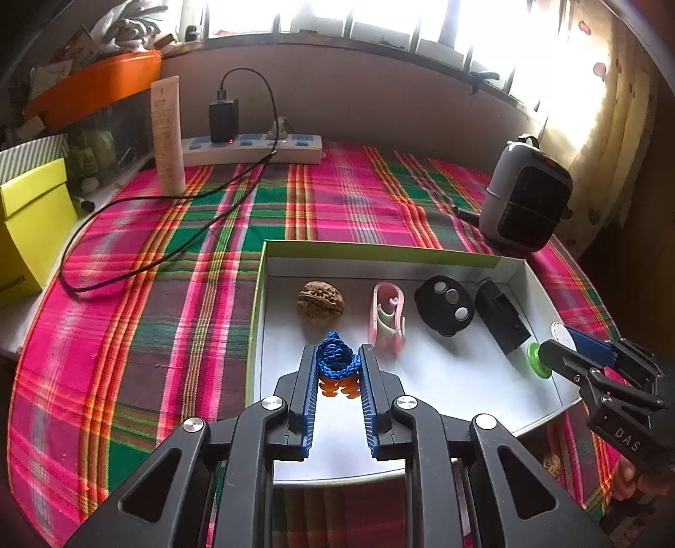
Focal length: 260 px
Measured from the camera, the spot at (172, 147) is 21.7 centimeters away.
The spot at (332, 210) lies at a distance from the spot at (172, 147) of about 20.0 centimeters.
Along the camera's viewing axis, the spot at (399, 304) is 17.1 centimeters out.
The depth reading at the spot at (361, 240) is 24.1 centimeters.
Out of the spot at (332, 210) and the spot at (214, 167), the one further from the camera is the spot at (214, 167).
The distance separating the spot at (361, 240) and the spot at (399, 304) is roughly 9.2 centimeters.
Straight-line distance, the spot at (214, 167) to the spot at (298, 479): 38.2 centimeters.
